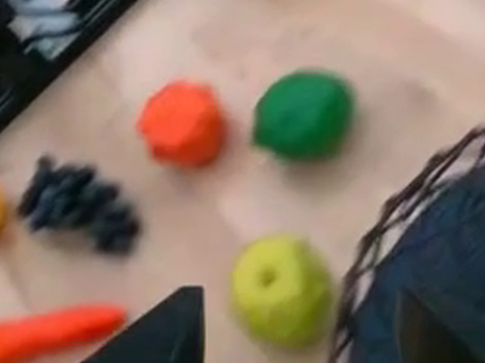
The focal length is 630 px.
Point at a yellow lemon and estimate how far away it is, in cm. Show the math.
Pixel: (282, 282)
Endpoints: (282, 235), (282, 344)
Size in the image = 344 - 235 = 109 px
Actual size ≈ 7.1 cm
Depth = focal length × actual size / size in the image = 630 × 7.1 / 109 = 41.0 cm
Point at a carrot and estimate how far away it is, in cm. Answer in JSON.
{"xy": [14, 340], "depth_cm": 52.9}
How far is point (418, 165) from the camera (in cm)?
47.0
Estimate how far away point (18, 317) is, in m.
0.582
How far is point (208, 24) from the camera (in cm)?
64.9
